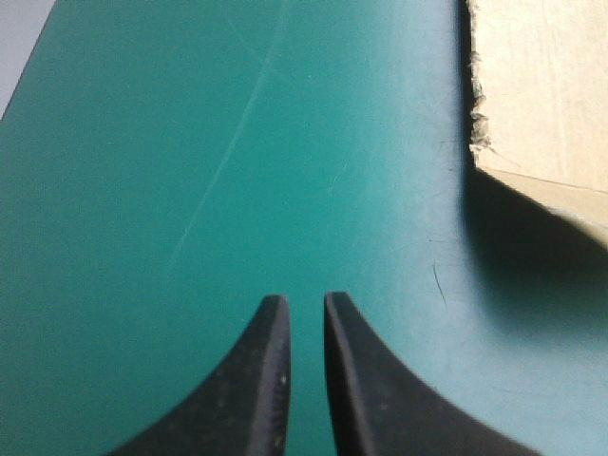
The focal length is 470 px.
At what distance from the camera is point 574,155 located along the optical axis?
23.7 cm

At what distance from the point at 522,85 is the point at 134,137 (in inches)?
8.94

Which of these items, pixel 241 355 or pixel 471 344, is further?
pixel 471 344

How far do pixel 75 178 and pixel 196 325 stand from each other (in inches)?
4.85

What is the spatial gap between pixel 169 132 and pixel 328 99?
99 mm

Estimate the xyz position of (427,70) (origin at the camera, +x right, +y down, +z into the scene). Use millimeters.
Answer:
(75, -78, 276)

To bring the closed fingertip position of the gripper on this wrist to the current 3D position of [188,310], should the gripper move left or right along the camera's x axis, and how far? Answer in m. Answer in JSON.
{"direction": "left", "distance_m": 0.058}

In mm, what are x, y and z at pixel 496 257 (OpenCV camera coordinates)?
(93, 25, 225)

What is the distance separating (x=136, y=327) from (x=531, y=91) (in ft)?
0.796

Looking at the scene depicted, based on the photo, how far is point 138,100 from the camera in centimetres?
30.2

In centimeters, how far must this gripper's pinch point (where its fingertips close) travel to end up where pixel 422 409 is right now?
5.4

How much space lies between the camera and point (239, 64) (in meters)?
0.302

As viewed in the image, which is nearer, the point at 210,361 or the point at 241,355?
the point at 241,355

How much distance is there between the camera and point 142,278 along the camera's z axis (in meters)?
0.251

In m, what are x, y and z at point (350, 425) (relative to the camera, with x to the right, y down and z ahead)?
(0.007, 0.033, 0.070)

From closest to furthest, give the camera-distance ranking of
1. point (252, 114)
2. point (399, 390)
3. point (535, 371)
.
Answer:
point (399, 390) → point (535, 371) → point (252, 114)

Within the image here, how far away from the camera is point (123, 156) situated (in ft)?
0.938

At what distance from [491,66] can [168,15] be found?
216 millimetres

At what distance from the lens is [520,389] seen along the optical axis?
201mm

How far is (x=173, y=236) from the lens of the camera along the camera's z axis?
258mm

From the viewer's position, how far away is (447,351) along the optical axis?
210 millimetres

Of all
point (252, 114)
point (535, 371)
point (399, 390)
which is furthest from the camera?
point (252, 114)

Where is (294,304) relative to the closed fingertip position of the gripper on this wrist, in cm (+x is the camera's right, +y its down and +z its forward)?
(-0.4, 1.8, 11.0)

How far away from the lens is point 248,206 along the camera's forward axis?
0.258m

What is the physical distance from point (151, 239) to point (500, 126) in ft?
0.648

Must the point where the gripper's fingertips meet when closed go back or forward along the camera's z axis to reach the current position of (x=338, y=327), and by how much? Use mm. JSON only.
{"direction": "back", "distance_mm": 24}

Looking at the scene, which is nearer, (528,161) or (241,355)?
(241,355)
